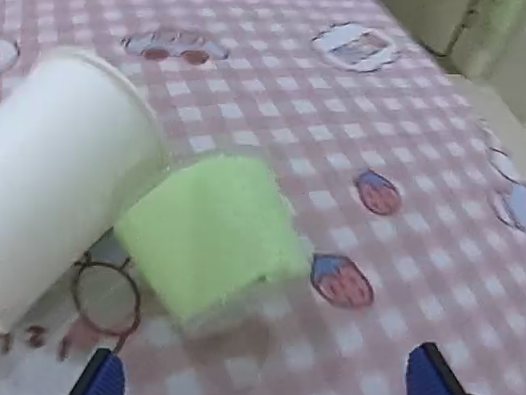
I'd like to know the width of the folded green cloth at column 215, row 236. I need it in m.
0.057 m

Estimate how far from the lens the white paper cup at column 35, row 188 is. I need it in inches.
5.6 in

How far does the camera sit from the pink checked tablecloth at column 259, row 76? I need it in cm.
30.5 cm

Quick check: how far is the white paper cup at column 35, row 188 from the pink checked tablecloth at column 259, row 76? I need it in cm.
19.6 cm

